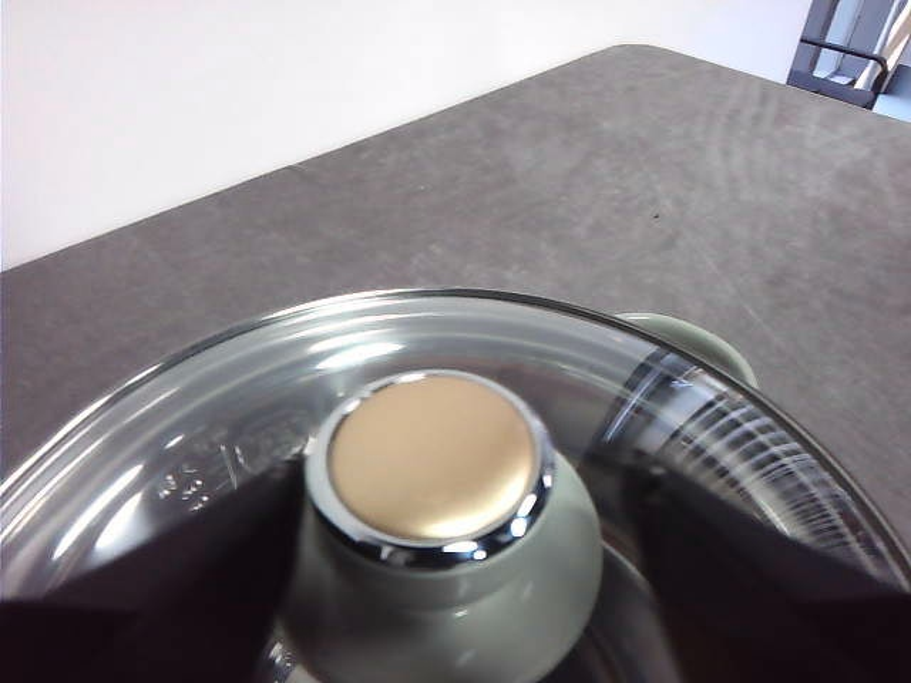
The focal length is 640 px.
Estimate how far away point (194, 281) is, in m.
0.48
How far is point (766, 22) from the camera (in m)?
1.21
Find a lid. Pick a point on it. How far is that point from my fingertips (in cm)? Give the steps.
Where the fingertips would meet: at (465, 472), depth ≈ 13.3 cm
Lid: at (248, 397), depth ≈ 21.8 cm
Forward = object depth − fingertip depth = 21.8 − 13.3 = 8.5 cm
Right of the fingertips ≈ -7.3 cm
Down from the fingertips ≈ -0.8 cm
Total distance = √(forward² + right² + down²) = √(8.5² + (-7.3)² + (-0.8)²) = 11.2 cm
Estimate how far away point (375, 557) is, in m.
0.11
